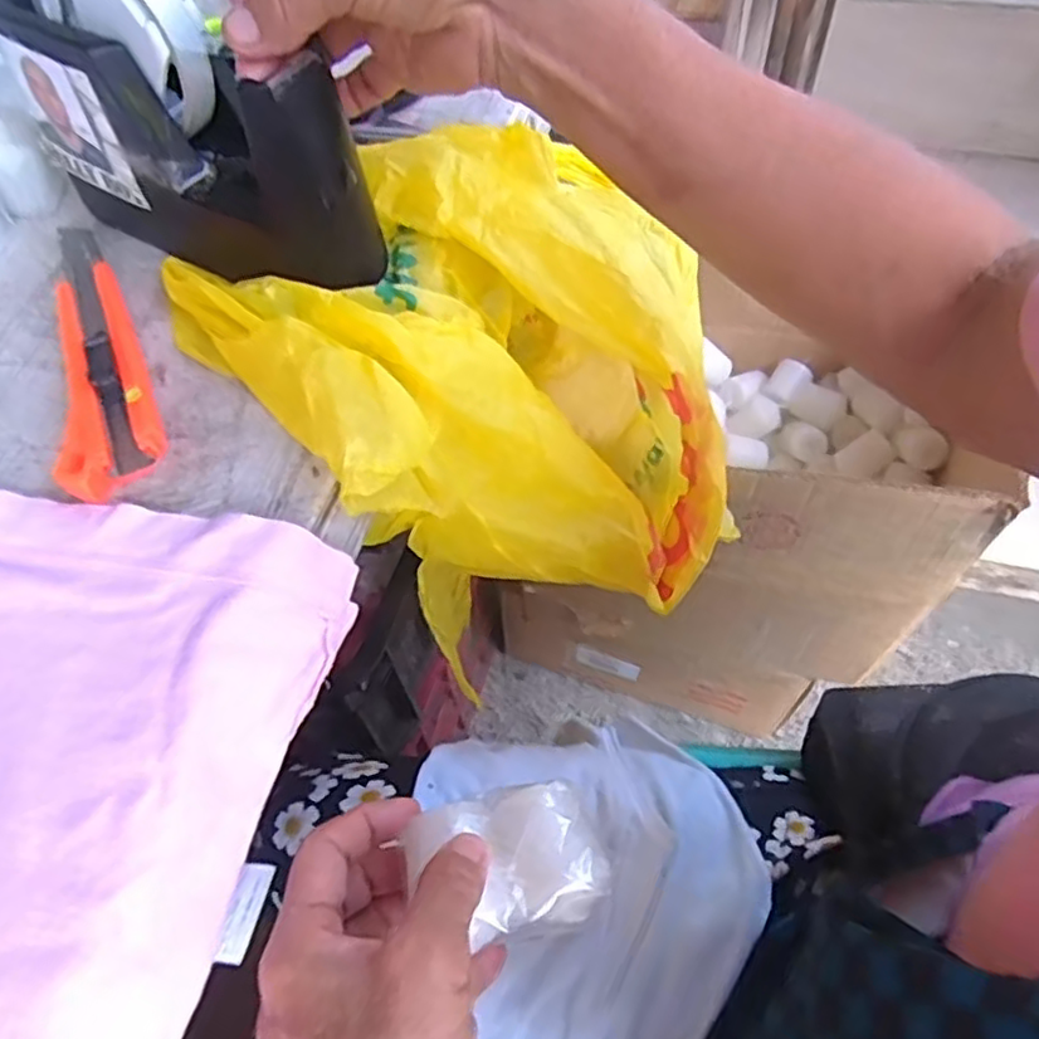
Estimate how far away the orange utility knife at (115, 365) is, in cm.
34.2
